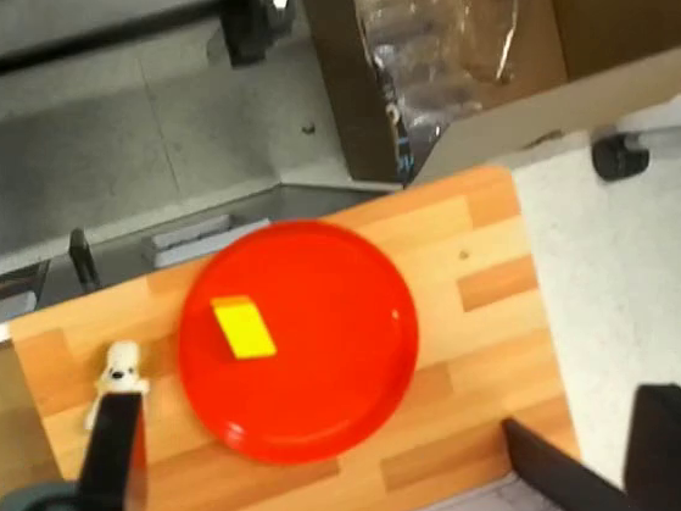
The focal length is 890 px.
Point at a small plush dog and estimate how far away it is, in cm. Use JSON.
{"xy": [119, 367], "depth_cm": 62.9}
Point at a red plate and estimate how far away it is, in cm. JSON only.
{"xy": [312, 409], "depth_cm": 66.5}
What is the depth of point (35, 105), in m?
1.147
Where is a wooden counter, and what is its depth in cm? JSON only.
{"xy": [496, 285], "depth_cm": 68.5}
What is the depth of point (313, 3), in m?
1.152
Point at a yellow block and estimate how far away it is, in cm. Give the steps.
Pixel: (243, 329)
Edge pixels: (227, 296), (258, 357)
Size in pixels = √((258 - 227)² + (357 - 296)²) = 68 px
True size ≈ 5.0 cm
Depth = focal length · true size / size in pixels = 890 · 5.0 / 68 = 65.4 cm
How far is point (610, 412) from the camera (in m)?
1.382
